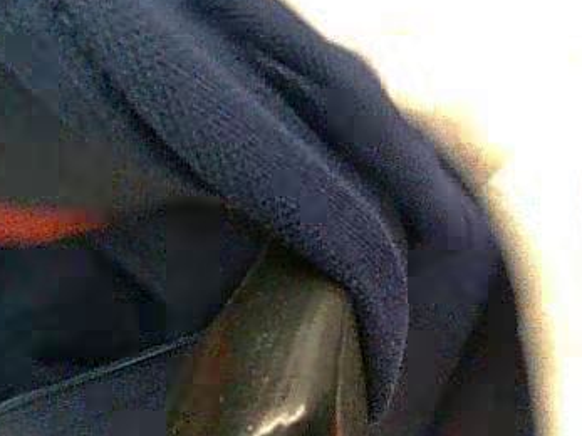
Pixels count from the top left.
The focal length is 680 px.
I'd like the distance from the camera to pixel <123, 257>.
0.109 meters
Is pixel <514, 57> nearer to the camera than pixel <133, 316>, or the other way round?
pixel <133, 316>
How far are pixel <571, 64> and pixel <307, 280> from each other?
1.137 meters
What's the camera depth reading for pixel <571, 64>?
1.075 meters
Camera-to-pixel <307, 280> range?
0.070 meters
